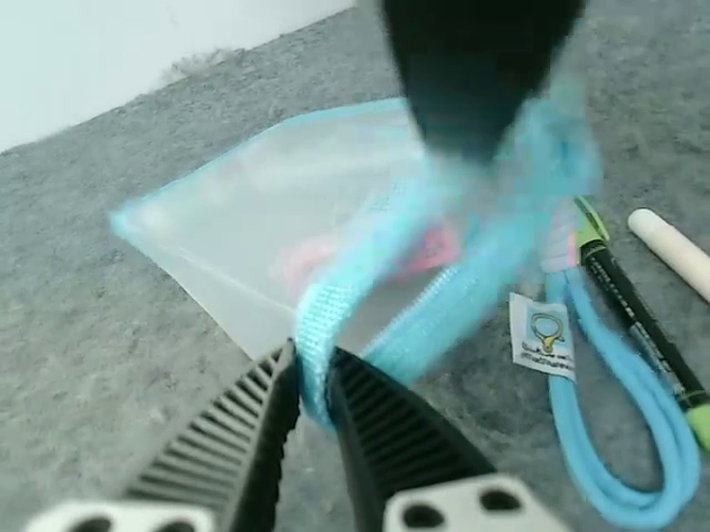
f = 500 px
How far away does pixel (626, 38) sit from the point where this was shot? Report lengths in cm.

It's 25.2cm away.

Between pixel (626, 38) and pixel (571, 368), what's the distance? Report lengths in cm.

I'd say 18.2cm.

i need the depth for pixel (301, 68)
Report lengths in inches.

Somewhere near 13.1in.

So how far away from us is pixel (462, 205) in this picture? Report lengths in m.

0.117m or so.

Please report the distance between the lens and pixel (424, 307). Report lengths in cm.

11.6cm from the camera.

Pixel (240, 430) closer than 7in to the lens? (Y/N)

Y

